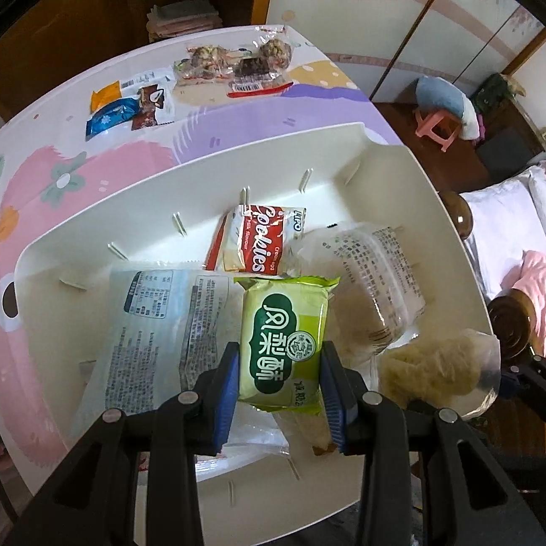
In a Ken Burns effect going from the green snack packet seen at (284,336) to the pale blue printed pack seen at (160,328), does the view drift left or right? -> left
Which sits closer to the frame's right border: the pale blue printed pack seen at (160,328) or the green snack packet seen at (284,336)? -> the green snack packet
